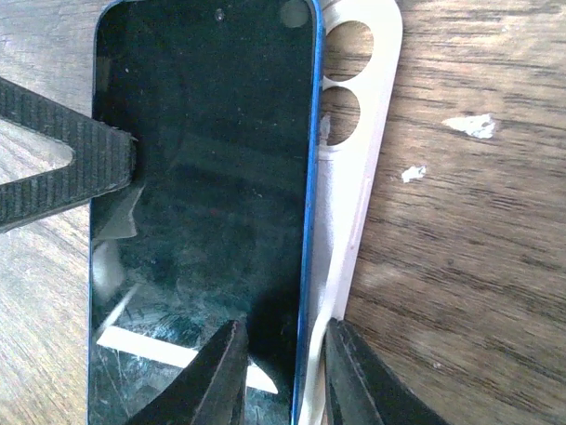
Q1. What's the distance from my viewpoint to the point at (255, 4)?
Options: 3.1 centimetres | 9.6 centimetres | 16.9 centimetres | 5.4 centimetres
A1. 9.6 centimetres

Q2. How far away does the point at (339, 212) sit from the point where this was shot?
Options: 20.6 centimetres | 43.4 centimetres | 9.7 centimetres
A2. 9.7 centimetres

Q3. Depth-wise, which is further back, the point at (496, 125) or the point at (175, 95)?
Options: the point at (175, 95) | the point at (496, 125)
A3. the point at (175, 95)

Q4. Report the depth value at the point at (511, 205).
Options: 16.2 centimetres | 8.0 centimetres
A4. 8.0 centimetres

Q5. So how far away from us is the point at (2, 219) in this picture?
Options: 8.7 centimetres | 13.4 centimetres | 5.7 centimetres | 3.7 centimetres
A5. 8.7 centimetres

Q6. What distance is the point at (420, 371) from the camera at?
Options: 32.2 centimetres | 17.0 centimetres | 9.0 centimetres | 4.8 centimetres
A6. 9.0 centimetres

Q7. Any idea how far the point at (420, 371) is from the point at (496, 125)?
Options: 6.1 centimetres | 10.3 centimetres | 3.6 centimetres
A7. 6.1 centimetres

